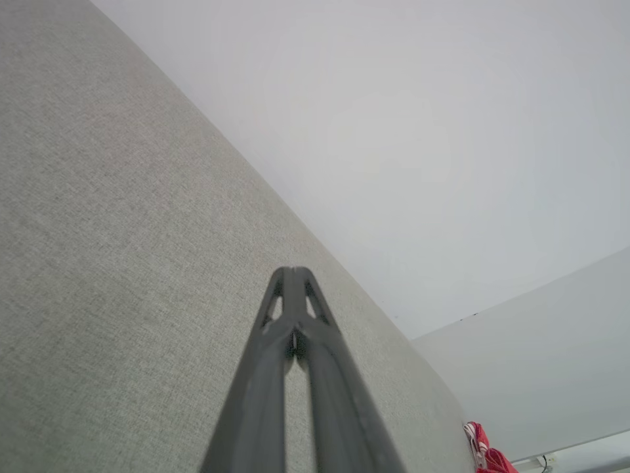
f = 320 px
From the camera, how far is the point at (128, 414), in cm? ~14.8 centimeters.
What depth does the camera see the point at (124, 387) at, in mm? ~152 millimeters.
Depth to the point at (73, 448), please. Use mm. ~126 millimeters.
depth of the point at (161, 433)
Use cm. ~15.5 centimeters.
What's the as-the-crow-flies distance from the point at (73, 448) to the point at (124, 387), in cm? ~3.1 centimeters.
